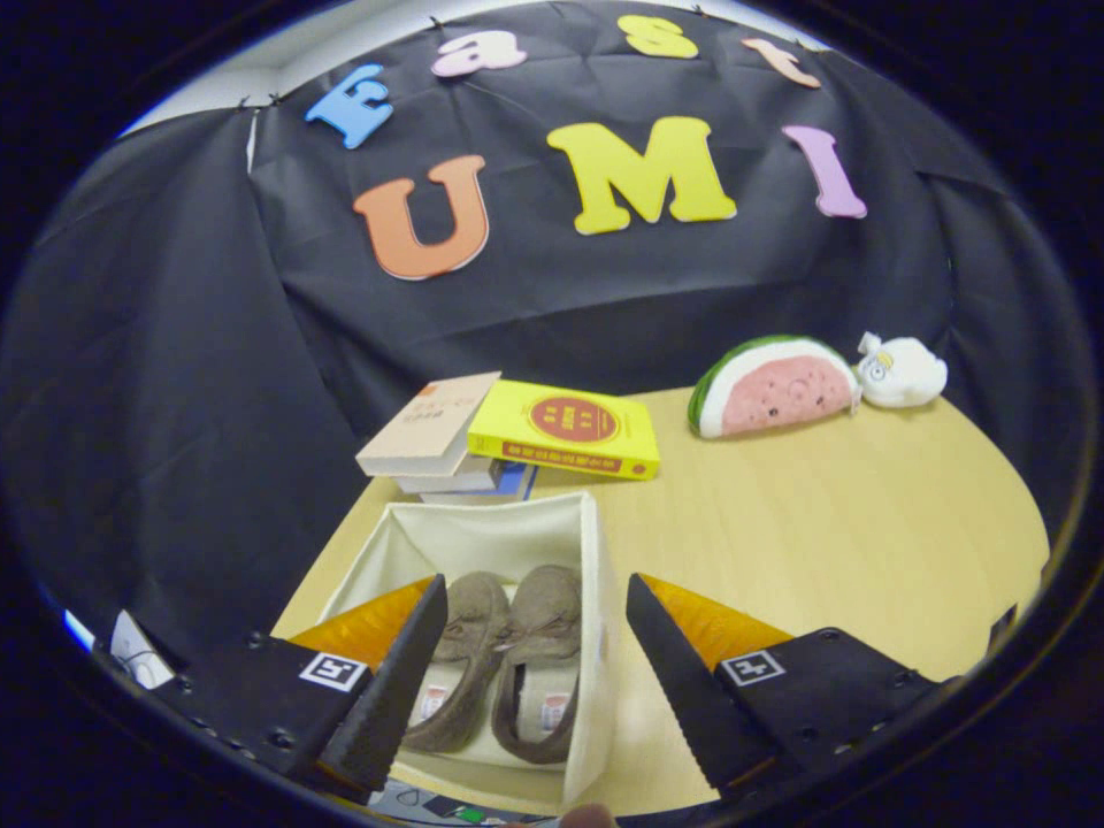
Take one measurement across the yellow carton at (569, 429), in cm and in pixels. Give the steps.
Real span ≈ 25.7 cm
Endpoints: (475, 415), (656, 442)
Apparent span = √((656 - 475)² + (442 - 415)²) = 183 px
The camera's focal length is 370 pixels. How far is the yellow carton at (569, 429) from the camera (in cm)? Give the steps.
Distance = focal length · real span / apparent span = 370 · 25.7 / 183 = 52.0 cm
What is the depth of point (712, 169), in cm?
54.5
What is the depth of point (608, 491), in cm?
48.5
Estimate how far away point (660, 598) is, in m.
0.117
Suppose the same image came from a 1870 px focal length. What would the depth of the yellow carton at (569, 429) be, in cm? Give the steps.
Distance = focal length · real span / apparent span = 1870 · 25.7 / 183 = 262.6 cm
